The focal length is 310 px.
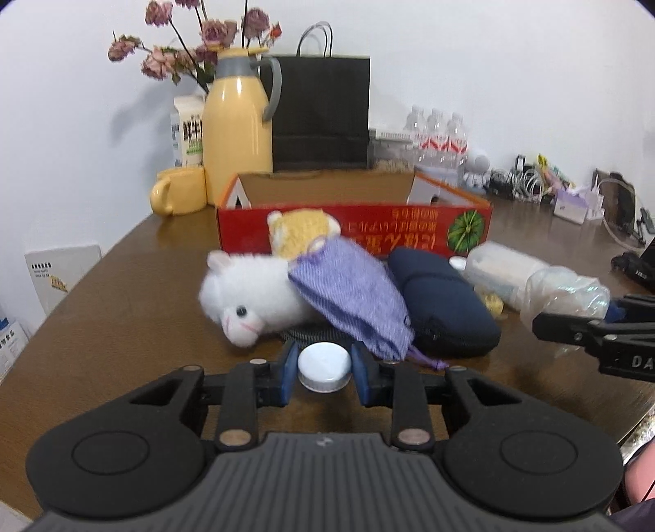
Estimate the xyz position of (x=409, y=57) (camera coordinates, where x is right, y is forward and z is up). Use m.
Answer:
(0.230, 0.663, 0.596)

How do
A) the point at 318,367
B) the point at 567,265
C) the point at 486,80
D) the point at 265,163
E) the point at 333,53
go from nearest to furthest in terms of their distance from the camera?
the point at 318,367 → the point at 567,265 → the point at 265,163 → the point at 333,53 → the point at 486,80

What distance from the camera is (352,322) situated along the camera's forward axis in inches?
7.23

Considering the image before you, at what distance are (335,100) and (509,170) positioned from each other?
63.8 cm

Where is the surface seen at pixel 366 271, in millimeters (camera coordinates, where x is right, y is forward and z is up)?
(30, 225, 1)

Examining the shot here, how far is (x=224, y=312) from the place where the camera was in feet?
0.619

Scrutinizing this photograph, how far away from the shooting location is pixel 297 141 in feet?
2.124

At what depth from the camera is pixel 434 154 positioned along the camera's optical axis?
2.463 ft

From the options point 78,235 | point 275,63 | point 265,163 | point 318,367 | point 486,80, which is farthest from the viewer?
point 78,235

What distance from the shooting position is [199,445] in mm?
54

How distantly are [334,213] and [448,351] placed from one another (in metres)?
0.173

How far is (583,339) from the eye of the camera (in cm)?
13.0

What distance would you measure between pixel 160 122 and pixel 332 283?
2.535 ft

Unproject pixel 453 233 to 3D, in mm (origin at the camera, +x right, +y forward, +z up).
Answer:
(153, 342, 49)

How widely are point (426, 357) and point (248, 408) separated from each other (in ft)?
0.520

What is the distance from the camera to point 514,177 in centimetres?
77.9

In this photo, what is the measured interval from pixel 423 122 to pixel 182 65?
2.063ft

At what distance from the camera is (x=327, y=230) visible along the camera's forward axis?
0.252 meters

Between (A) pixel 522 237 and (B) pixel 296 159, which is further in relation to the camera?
(B) pixel 296 159

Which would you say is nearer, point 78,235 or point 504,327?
point 504,327

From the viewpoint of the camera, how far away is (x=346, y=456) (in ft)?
0.178

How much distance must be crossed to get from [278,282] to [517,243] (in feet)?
1.410

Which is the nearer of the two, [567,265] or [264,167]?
[567,265]
